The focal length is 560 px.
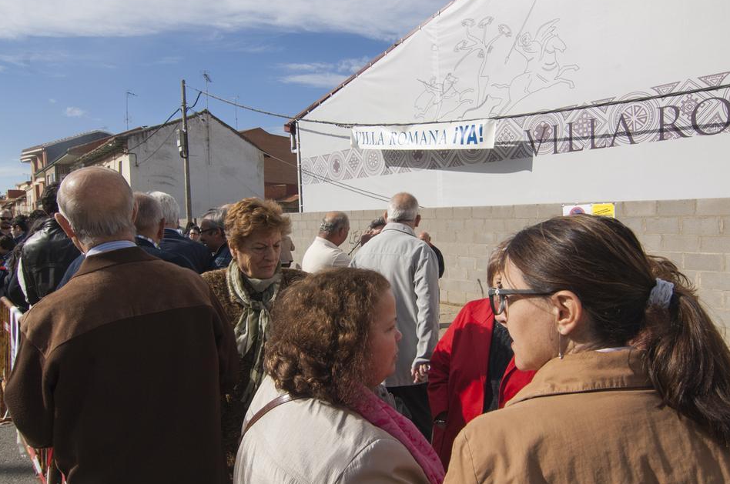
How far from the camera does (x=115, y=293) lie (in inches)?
71.5

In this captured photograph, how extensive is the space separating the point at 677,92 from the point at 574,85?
151 cm

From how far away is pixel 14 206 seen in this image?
57.5 meters

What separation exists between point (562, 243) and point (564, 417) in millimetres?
394

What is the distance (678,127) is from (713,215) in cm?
143

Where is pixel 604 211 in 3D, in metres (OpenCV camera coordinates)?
(3.19, -0.40, 7.22)

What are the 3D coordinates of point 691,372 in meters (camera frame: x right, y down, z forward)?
(0.60, 0.24, 0.99)

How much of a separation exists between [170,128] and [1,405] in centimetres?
2903

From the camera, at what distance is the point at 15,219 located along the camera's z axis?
13.4m

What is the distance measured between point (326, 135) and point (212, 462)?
11.6 meters

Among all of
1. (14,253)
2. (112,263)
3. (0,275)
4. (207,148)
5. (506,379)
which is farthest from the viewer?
(207,148)

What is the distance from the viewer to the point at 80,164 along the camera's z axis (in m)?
36.1

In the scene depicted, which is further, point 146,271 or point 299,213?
point 299,213

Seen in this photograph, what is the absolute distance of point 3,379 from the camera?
3928 mm

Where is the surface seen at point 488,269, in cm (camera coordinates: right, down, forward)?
(43, 10, 192)

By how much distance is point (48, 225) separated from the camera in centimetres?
340

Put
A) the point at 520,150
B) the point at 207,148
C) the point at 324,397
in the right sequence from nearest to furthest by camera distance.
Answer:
the point at 324,397 → the point at 520,150 → the point at 207,148

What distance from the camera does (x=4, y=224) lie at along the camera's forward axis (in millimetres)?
10944

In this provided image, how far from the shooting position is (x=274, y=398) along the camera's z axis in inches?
57.5

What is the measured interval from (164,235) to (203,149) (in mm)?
29207

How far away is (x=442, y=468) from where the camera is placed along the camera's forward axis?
1.54m

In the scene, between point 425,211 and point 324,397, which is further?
point 425,211

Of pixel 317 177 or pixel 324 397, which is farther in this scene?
pixel 317 177
